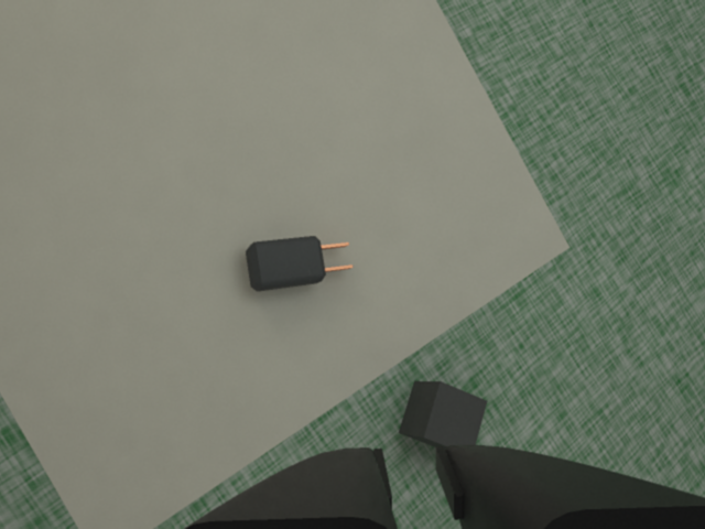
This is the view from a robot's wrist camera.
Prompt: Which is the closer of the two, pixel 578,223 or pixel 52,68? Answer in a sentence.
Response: That would be pixel 52,68.

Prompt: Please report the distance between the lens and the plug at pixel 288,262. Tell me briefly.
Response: Looks like 0.340 metres.

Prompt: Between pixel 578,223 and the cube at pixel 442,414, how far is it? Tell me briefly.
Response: About 0.177 metres apart.

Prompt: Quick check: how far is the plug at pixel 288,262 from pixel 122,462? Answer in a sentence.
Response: That's roughly 0.126 metres.

